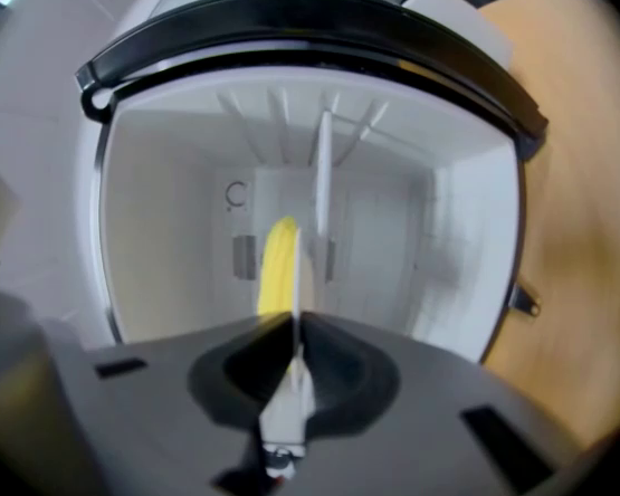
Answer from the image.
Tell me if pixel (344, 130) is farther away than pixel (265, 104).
Yes
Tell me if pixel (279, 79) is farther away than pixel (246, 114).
No
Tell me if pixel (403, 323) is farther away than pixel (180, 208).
Yes
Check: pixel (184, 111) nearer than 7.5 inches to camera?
Yes
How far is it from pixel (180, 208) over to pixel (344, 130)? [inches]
8.7 inches
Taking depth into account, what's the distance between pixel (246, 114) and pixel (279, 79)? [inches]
1.9 inches
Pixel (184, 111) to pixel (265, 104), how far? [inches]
2.8 inches
